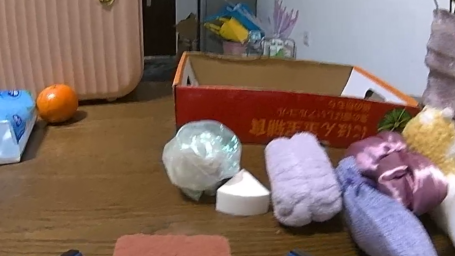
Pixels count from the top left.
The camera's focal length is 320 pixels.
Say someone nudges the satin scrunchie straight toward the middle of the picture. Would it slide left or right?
left
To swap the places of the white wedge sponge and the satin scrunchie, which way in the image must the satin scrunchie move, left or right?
left
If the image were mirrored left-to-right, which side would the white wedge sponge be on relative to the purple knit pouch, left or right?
right
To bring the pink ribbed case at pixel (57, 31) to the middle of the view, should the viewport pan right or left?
left
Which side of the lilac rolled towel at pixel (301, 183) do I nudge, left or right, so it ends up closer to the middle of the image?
right
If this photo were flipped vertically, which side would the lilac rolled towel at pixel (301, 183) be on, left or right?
right
